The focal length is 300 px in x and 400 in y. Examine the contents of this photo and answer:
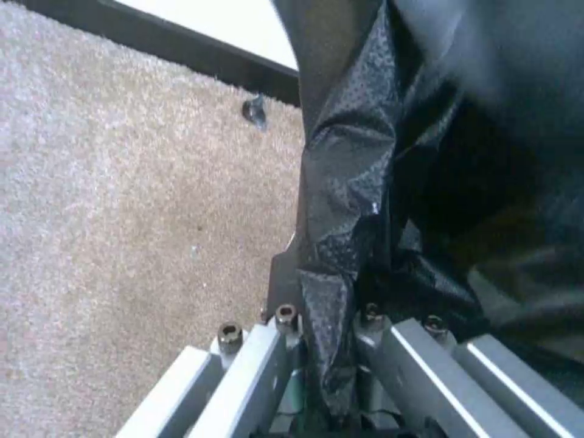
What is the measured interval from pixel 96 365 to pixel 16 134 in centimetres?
24.2

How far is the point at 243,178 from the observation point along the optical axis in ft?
1.473

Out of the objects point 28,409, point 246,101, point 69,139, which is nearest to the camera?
point 28,409

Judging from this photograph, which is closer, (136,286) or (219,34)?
(136,286)

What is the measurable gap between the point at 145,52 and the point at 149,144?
0.120 metres

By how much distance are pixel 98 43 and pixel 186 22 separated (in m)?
0.135

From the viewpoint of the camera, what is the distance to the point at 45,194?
1.167ft

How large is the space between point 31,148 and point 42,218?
0.075 metres

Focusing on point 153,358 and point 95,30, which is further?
point 95,30

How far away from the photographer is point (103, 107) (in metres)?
0.411

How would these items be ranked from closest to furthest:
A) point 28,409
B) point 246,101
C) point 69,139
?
point 28,409, point 69,139, point 246,101

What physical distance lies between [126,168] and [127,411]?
22.5 centimetres

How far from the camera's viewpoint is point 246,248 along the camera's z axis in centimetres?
41.9

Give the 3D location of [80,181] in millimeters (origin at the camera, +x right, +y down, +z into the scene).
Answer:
(-266, -38, 373)

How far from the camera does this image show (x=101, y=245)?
359 mm

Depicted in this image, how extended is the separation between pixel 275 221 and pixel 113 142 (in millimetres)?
236

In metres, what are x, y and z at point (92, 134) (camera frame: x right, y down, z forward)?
(-0.266, -0.088, 0.396)

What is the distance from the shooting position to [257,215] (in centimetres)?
43.9

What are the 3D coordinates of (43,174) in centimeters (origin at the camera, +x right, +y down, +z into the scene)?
(-30.4, -4.4, 36.2)

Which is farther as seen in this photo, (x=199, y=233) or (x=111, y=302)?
(x=199, y=233)

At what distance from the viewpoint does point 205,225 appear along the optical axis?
0.409 meters

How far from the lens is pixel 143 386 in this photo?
33.0 cm

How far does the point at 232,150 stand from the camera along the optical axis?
17.97 inches
